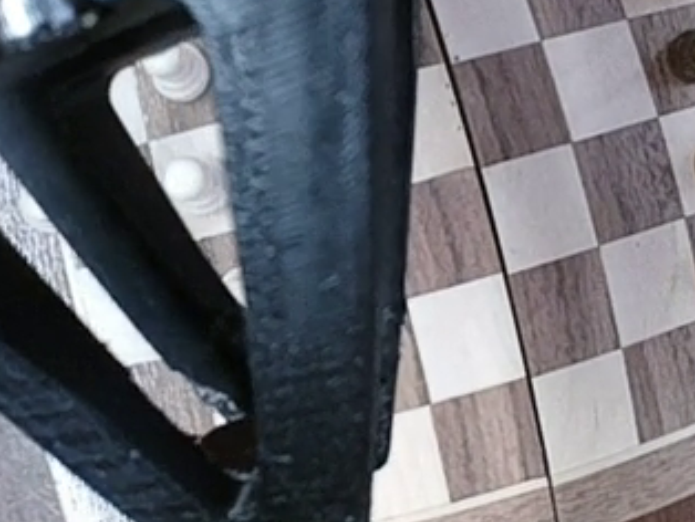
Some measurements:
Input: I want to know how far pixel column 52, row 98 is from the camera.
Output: 8 centimetres.
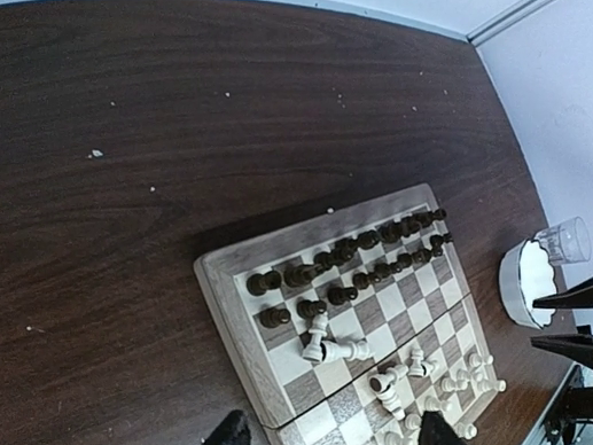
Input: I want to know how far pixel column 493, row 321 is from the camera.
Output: 48 centimetres.
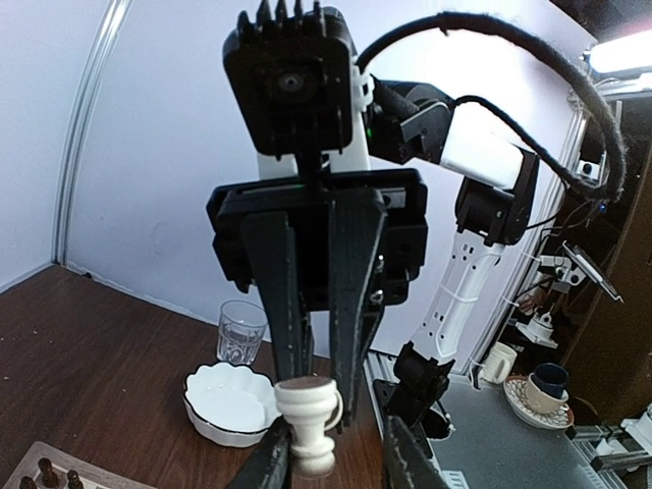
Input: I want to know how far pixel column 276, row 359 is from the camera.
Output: 11 centimetres.
